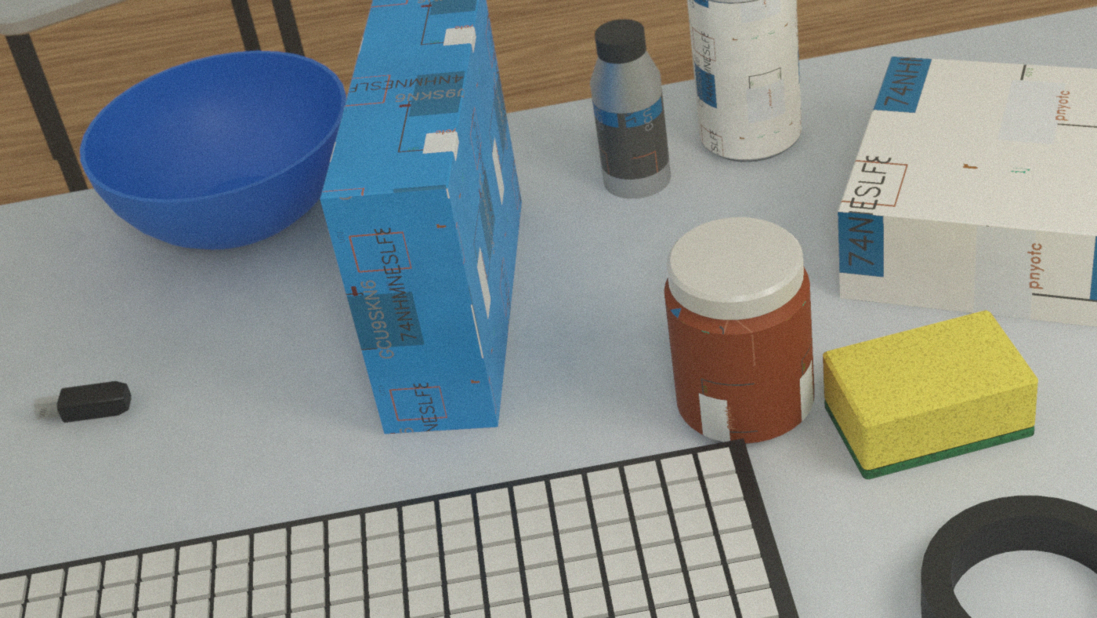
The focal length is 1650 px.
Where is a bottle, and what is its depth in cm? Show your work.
Position in the image: (629, 112)
Opposite edges: (618, 20), (639, 197)
Span in the image = √((639 - 618)² + (197 - 20)²) = 178 px
Real span ≈ 11.3 cm
Depth = focal length × real span / span in the image = 1650 × 11.3 / 178 = 104.7 cm
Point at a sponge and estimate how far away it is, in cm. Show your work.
Position in the image: (929, 394)
Opposite edges: (832, 419), (1030, 368)
Span in the image = √((1030 - 832)² + (419 - 368)²) = 204 px
Real span ≈ 10.1 cm
Depth = focal length × real span / span in the image = 1650 × 10.1 / 204 = 81.7 cm
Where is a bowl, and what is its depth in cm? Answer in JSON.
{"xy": [217, 147], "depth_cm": 112.1}
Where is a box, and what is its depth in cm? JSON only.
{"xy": [427, 214], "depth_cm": 80.4}
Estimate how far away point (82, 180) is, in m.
2.521
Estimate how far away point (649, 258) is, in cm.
99.1
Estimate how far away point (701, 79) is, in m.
1.030
